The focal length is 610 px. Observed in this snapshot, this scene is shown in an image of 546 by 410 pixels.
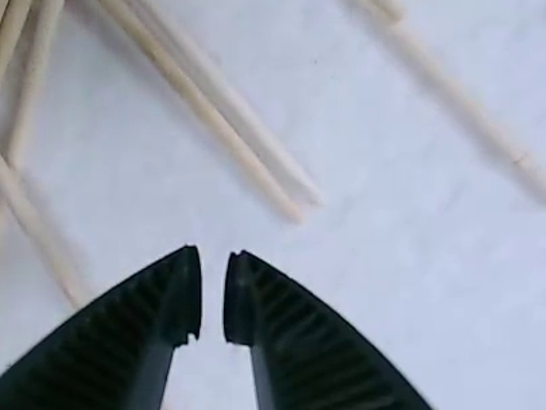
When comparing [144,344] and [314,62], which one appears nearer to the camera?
[144,344]

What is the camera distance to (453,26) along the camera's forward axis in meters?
0.201

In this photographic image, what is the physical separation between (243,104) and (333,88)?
30 millimetres

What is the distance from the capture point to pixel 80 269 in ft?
0.600

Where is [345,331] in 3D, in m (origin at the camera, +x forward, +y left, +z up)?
(0.109, -0.013, -0.022)

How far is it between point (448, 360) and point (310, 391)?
13.6 cm

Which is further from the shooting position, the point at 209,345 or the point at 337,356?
the point at 209,345

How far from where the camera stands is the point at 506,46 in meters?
0.206

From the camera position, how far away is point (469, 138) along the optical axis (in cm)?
20.7

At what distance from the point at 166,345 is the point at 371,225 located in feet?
0.343

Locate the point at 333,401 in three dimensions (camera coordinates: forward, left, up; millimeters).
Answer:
(91, -9, -29)

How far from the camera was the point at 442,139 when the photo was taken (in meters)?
0.205

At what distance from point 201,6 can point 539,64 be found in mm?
115

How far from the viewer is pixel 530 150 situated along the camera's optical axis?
21.3 centimetres

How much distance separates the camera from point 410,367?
8.35 inches

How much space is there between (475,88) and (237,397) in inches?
5.04

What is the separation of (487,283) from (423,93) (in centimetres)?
6.9

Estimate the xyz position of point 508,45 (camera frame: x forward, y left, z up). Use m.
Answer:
(0.206, -0.078, 0.053)

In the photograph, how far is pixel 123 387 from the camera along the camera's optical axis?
0.304 ft

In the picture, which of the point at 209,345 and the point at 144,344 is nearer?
the point at 144,344

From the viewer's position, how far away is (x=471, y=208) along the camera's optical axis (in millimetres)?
210
